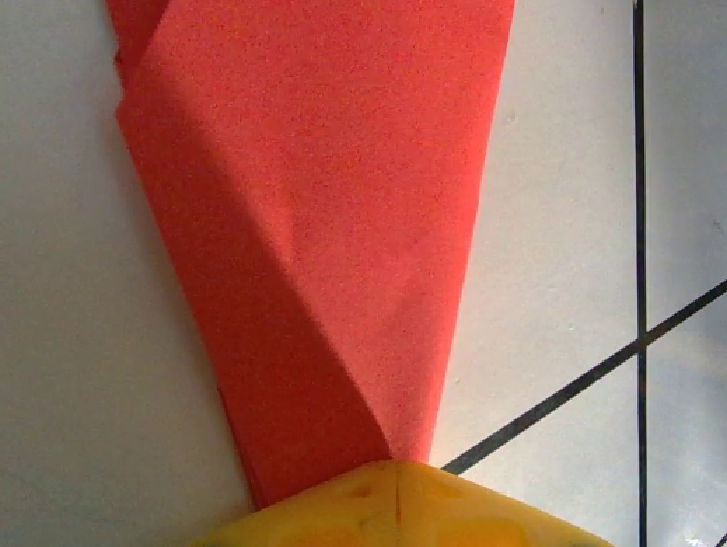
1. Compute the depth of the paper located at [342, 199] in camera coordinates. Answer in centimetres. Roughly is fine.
That's 7 centimetres.
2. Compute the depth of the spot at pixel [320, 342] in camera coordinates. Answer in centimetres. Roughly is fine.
That's 8 centimetres.
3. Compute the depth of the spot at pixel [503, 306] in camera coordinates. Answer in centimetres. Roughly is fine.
That's 10 centimetres.
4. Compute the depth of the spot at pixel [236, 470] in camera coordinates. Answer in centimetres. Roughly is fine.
That's 8 centimetres.
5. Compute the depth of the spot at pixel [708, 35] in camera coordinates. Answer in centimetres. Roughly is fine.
That's 13 centimetres.
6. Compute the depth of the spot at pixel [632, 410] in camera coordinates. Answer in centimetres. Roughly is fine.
That's 14 centimetres.
